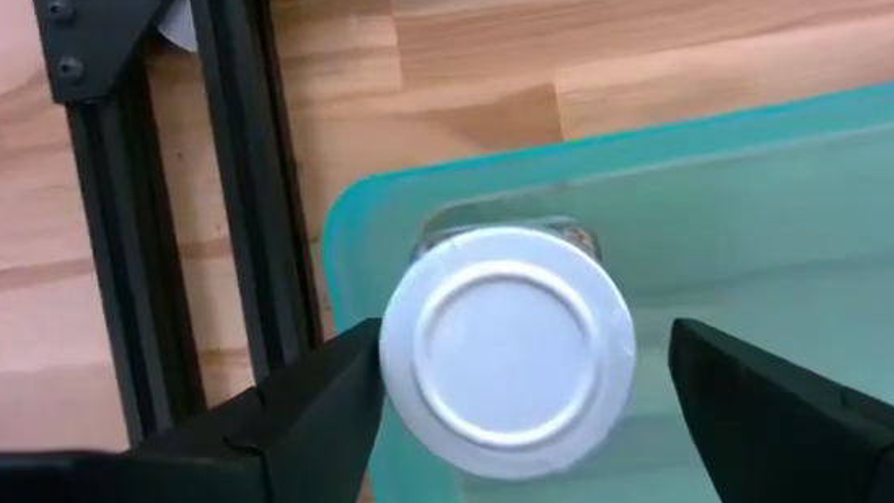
[request] How far off is the white-lidded jar at column 505, row 350 from the hand's fingertips?
[reply] Around 2.0cm, I'd say.
